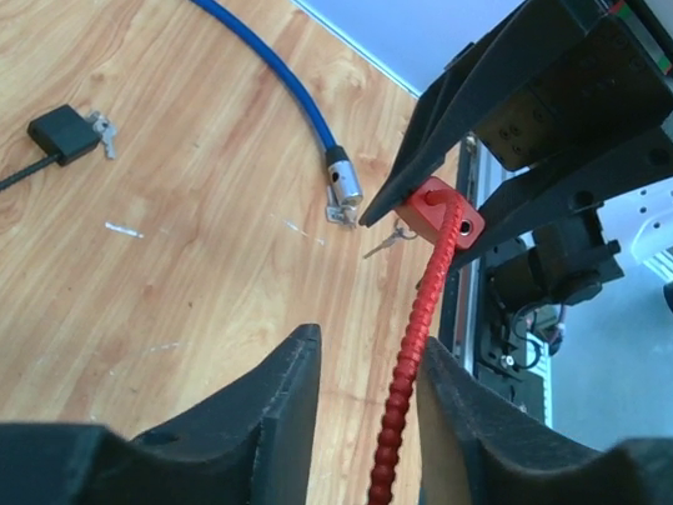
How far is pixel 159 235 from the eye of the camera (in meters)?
0.410

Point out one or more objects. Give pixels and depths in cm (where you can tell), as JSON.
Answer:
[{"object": "red ribbed cable", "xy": [402, 393]}, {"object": "small metal stub", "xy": [391, 235], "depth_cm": 52.0}, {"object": "black lock block", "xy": [61, 133], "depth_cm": 38.3}]

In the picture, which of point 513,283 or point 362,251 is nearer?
point 362,251

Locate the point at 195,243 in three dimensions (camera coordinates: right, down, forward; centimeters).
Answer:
(-10.8, -0.7, 42.4)

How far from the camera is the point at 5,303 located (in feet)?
1.095

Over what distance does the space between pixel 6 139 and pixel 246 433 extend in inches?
15.11

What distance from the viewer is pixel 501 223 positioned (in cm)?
22.5

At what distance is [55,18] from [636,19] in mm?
433

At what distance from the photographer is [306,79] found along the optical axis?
1.930 ft

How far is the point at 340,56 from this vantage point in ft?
2.113

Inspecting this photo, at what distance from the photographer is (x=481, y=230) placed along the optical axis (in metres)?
0.231

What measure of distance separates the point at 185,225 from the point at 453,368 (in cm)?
34.9

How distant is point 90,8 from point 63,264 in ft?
0.787

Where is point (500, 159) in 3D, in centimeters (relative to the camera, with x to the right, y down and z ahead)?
(8.3, -4.7, 26.9)

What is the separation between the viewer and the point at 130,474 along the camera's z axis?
4.2 centimetres

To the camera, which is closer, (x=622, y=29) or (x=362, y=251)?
(x=622, y=29)

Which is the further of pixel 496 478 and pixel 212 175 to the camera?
pixel 212 175

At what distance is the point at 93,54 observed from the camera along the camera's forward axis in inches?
17.71
